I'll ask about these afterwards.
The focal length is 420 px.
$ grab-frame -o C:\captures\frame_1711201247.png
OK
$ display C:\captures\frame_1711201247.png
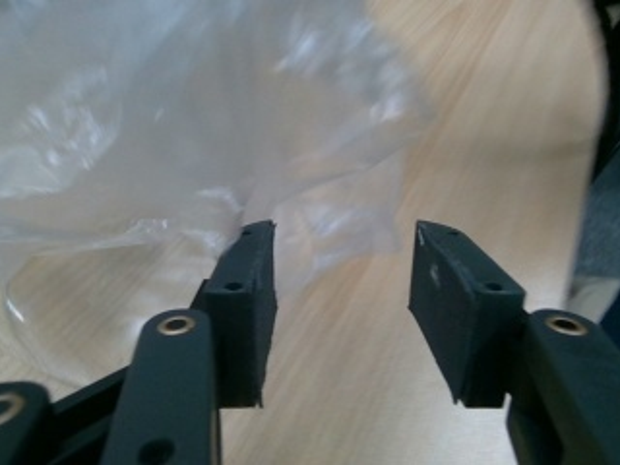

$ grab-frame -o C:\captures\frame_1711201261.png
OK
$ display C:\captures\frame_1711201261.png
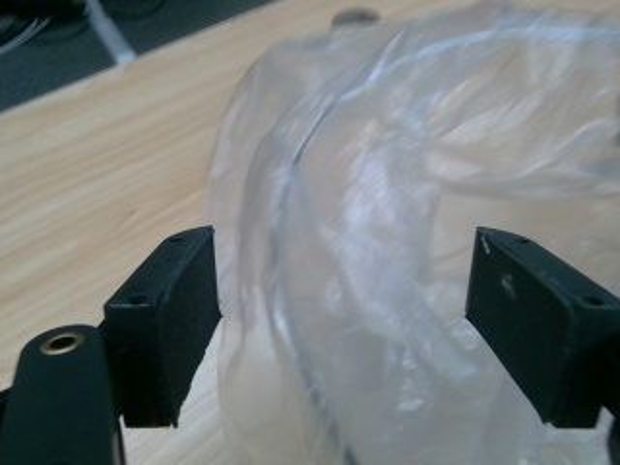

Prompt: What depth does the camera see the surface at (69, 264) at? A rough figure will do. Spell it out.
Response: twenty-eight centimetres

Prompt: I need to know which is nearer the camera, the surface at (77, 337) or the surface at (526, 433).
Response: the surface at (77, 337)

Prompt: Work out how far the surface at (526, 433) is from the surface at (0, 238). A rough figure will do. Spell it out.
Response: thirty-five centimetres

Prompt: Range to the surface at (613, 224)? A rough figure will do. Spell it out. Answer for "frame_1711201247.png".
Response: one hundred five centimetres

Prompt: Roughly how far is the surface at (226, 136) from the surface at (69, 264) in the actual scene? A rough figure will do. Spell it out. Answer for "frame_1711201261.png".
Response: fifteen centimetres

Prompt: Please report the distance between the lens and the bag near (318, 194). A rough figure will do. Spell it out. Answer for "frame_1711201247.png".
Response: twenty-three centimetres

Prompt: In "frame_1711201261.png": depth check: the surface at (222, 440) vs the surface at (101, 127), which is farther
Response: the surface at (101, 127)

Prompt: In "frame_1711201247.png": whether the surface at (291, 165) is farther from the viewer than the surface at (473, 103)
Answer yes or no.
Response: no

